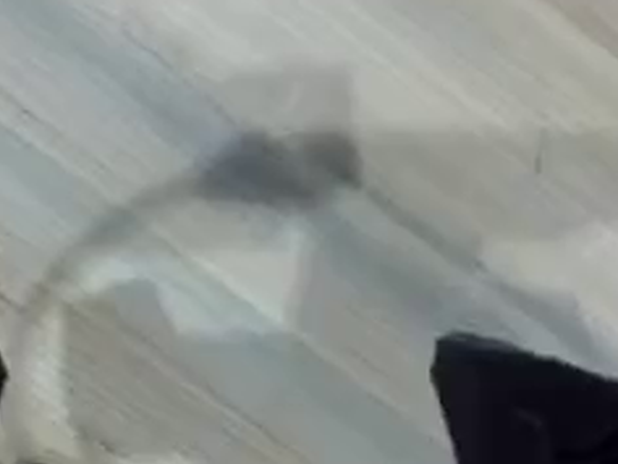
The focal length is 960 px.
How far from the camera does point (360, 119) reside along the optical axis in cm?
34.4

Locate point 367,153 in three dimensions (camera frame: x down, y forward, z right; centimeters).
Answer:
(-2.8, 34.6, 2.0)

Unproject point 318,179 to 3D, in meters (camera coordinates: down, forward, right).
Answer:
(-0.018, 0.346, 0.003)

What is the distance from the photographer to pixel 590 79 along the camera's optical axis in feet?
1.136

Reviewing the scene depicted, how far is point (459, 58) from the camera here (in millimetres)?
343

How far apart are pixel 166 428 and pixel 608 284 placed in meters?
0.170

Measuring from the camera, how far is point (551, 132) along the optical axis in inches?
13.70

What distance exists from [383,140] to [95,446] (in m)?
0.157

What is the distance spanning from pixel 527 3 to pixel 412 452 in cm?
16.5

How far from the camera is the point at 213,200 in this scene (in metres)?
0.345

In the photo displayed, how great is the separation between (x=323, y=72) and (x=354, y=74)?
1.1cm

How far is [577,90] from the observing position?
13.64 inches

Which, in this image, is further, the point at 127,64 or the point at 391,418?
the point at 391,418

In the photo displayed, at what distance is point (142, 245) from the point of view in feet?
1.135

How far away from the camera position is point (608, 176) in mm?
351

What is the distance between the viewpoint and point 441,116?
0.345m

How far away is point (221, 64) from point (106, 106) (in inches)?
1.71

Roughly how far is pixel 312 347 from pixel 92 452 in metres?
0.093

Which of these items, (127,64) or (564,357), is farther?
(564,357)

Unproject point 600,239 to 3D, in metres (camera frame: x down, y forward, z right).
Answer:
(0.003, 0.354, 0.103)
